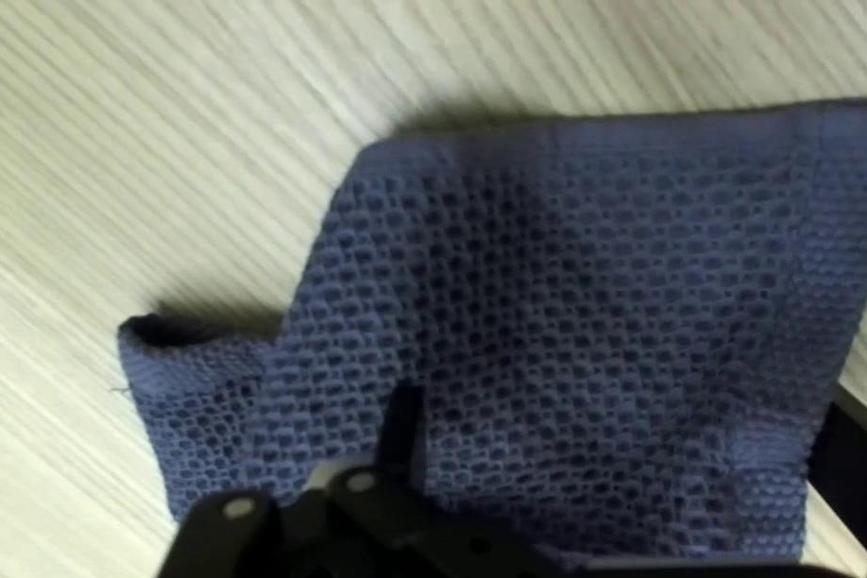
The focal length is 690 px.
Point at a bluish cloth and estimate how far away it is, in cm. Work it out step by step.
Pixel: (597, 312)
Opposite edges: (118, 339), (857, 329)
Size in pixels = sqrt((857 - 118)**2 + (339 - 329)**2) = 739 px
Physical size ~ 18.9 cm
Depth = focal length * physical size / size in pixels = 690 * 18.9 / 739 = 17.6 cm
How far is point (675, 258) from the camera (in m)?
0.158
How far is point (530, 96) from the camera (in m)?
0.155
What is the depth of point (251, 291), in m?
0.196
